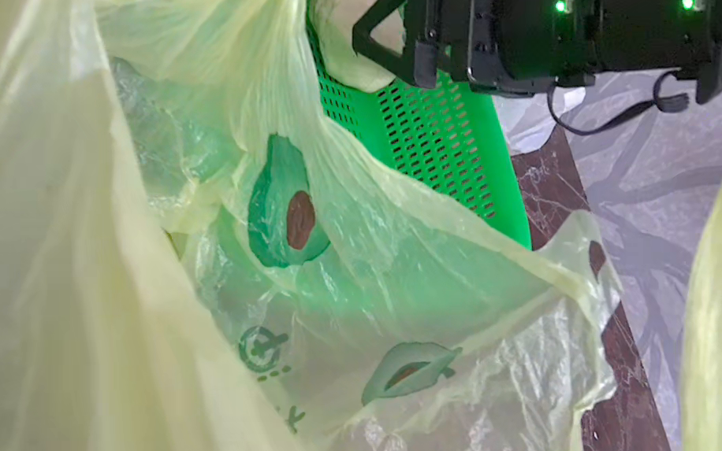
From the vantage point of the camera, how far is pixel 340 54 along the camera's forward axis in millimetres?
426

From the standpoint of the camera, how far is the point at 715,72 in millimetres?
259

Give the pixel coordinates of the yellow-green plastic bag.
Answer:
(50, 368)

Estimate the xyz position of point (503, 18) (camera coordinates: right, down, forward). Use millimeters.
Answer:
(77, -104, 312)

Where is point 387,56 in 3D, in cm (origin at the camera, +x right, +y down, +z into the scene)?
(1.5, -9.4, 34.1)

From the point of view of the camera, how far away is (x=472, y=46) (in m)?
0.304

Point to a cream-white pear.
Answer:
(341,31)

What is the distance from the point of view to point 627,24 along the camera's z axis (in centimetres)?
27.1

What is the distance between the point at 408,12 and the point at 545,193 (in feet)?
1.474

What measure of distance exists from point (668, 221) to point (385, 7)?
0.638 metres

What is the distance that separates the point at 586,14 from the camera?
11.13 inches

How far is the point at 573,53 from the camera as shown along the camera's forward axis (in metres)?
0.292

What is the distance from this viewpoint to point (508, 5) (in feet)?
1.016

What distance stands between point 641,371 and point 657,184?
0.875ft

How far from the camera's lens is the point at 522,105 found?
46.6 centimetres
